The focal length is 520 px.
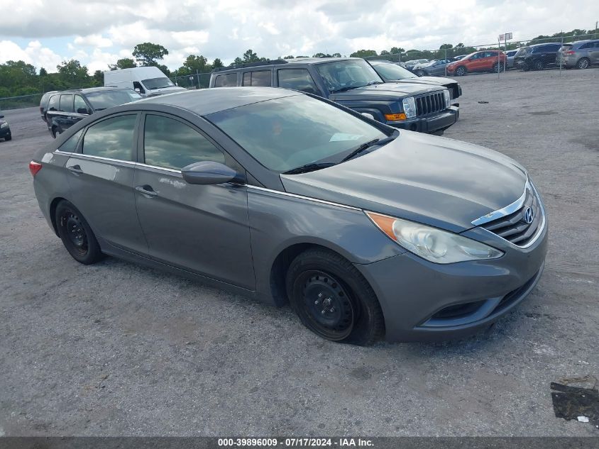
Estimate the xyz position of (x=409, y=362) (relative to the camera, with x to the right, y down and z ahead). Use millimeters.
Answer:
(689, 863, 3258)

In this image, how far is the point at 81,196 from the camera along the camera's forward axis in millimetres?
4901

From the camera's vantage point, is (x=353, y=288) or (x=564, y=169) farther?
(x=564, y=169)

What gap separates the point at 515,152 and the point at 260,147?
6321 mm

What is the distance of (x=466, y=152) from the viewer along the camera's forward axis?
13.4ft

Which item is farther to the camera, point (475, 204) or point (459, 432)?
point (475, 204)

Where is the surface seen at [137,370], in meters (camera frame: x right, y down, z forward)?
(-1.09, 0.98, 3.50)

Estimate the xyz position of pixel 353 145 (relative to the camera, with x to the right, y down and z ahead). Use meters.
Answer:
(0.43, -0.63, 4.14)

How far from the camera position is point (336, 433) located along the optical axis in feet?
8.98

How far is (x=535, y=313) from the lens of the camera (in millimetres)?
3593

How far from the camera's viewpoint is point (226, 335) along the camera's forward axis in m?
3.80

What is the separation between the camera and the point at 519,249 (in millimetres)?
3081

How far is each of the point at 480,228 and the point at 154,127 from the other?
2.71m

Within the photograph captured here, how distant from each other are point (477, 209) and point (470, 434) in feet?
4.12

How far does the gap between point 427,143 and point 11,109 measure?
4561 cm

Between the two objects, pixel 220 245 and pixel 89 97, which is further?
pixel 89 97

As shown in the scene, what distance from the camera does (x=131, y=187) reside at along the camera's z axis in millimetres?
4358

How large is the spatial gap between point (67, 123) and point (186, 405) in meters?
13.2

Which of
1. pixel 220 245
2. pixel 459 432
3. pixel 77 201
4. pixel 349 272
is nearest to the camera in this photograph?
pixel 459 432

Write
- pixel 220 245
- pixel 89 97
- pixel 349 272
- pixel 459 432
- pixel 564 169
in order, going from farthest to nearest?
pixel 89 97
pixel 564 169
pixel 220 245
pixel 349 272
pixel 459 432

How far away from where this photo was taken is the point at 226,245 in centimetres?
377

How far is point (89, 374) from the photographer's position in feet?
11.5

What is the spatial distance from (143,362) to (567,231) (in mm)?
3988
